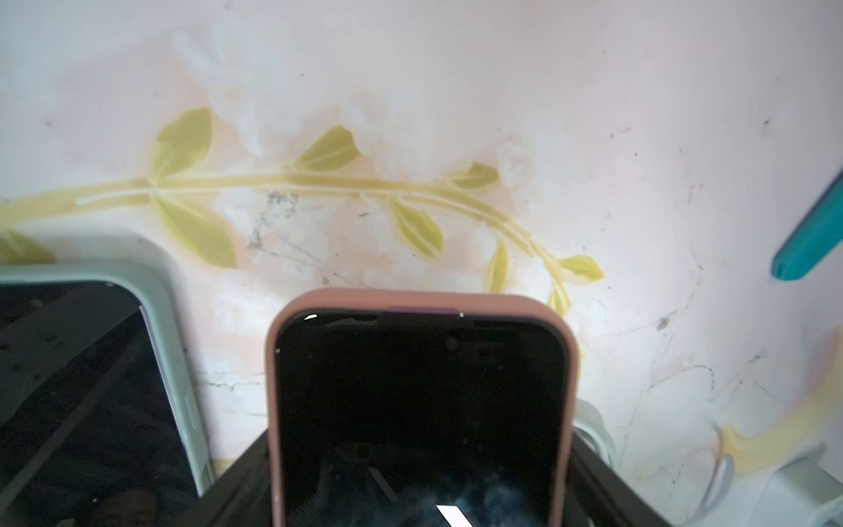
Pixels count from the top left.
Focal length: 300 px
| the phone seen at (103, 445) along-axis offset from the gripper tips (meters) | 0.006 |
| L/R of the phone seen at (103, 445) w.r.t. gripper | left |
